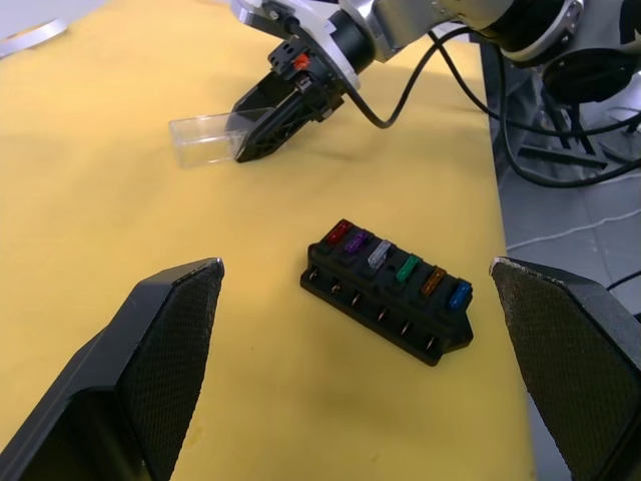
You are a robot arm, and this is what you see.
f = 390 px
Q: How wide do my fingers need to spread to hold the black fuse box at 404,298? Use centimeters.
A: approximately 4.9 cm
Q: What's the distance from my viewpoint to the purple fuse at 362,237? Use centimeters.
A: approximately 24.1 cm
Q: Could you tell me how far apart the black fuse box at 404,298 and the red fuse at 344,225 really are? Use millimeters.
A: approximately 62 mm
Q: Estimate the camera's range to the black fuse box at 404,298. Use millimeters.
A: approximately 214 mm
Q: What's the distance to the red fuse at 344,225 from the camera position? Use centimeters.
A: approximately 24.9 cm
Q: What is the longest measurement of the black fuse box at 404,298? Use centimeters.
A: approximately 10.4 cm
